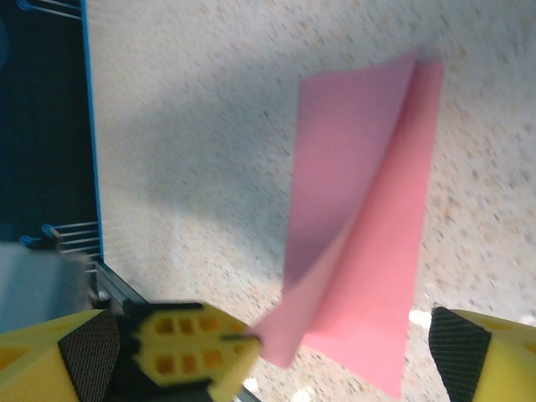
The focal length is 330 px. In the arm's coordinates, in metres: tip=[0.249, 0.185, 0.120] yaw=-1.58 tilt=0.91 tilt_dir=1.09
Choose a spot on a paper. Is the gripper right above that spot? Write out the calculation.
Paper: pixel (368, 251)
Going straight down, the gripper lands at: (440, 256)
Gap right in the image ≈ -0.042 m
Gap up in the image ≈ -0.005 m
Image right, in the arm's axes = (cos(yaw), sin(yaw)) = (cos(-1.58), sin(-1.58)) = (-0.009, -1.000)
Image up, in the arm's axes = (-sin(yaw), cos(yaw)) = (1.000, -0.009)
Move = gap right × image right + gap up × image up = -0.042 × (-0.009, -1.000) + (-0.005) × (1.000, -0.009) = (-0.005, 0.042) m
Target = tip + move = (0.249, 0.185) + (-0.005, 0.042) = (0.244, 0.227) m
Length of the move = √((-0.005)² + 0.042²) = 0.042 m
Lined up (within 0.02 m)? 0.042 ≥ 0.02, so no
